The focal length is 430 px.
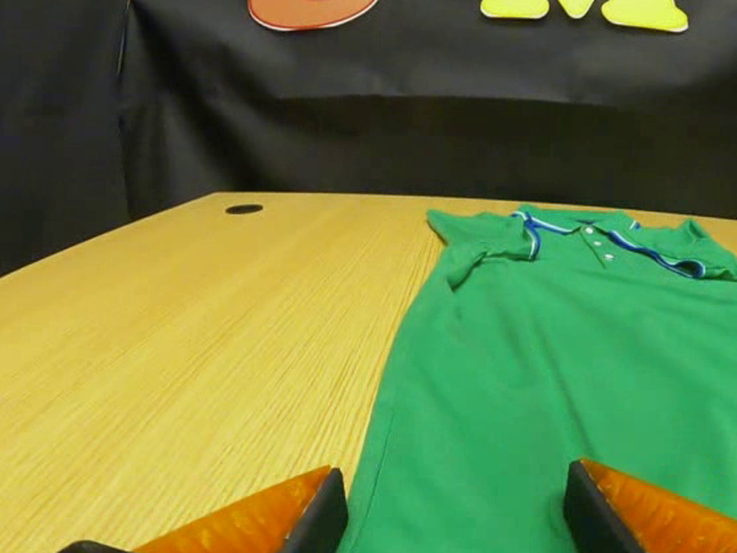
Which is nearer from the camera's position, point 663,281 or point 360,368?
point 360,368

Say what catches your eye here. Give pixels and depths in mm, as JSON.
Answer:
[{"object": "flat green polo shirt", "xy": [625, 412], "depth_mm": 168}]

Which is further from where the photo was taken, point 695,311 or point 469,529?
point 695,311

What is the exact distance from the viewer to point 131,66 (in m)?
0.65

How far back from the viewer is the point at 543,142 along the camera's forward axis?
1.919ft

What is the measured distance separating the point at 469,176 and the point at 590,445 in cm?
56.4

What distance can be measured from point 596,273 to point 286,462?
0.29 metres

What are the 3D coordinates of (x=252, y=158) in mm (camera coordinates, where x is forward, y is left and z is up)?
(727, 220, 237)

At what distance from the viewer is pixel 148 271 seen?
379mm

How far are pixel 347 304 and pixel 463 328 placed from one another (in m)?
0.09

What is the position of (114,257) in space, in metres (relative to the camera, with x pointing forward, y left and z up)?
(0.424, 0.295, 0.021)

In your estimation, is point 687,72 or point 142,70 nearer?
point 687,72

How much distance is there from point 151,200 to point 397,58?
0.57 m

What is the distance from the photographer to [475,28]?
551mm

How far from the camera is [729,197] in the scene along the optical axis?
50.5cm

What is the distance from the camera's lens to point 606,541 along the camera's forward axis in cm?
8.1

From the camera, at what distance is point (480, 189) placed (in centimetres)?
64.9

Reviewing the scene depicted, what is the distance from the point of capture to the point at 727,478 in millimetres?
110
